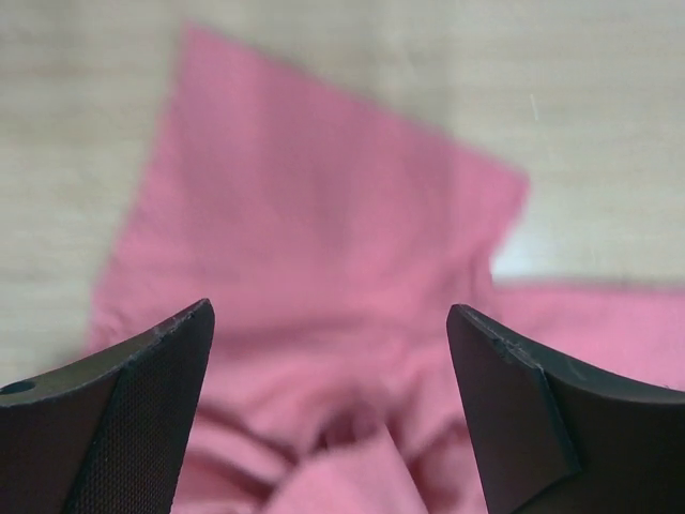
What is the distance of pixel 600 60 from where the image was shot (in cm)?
21.7

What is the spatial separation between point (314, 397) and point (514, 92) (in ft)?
0.676

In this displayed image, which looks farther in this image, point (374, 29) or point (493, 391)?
point (374, 29)

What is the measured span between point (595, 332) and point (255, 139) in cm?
22.4

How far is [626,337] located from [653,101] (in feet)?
0.437

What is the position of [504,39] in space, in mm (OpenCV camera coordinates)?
(83, -114, 215)

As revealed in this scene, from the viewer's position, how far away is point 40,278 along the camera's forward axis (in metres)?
0.239

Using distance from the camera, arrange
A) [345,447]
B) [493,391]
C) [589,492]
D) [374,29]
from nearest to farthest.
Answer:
1. [589,492]
2. [493,391]
3. [374,29]
4. [345,447]

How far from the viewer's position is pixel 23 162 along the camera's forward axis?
8.89 inches

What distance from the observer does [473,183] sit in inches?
9.02

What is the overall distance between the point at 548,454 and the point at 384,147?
0.576ft

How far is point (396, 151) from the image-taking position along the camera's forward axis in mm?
226

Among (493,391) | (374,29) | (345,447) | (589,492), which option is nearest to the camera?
(589,492)

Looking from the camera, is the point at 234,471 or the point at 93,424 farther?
the point at 234,471

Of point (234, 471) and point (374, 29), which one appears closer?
point (374, 29)

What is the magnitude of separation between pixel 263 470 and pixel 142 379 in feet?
0.635

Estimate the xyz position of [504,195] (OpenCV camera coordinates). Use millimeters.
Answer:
(89, -35, 231)

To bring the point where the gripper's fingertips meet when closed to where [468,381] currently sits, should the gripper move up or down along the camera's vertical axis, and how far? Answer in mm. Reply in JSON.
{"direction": "down", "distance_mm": 19}

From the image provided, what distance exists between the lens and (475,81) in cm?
21.9

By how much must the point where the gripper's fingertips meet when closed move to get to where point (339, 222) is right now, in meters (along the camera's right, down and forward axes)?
(0.001, -0.039, 0.084)

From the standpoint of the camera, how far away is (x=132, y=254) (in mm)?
236

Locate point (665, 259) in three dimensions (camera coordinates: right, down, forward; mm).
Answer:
(184, 0, 238)

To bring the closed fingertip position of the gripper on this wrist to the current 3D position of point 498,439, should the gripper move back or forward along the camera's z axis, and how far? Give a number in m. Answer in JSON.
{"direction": "back", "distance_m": 0.045}

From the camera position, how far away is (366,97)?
220 millimetres

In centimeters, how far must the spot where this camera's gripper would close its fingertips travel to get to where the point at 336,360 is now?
10.9

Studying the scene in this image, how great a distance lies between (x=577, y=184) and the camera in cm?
23.0

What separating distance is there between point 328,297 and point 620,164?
17.7 centimetres
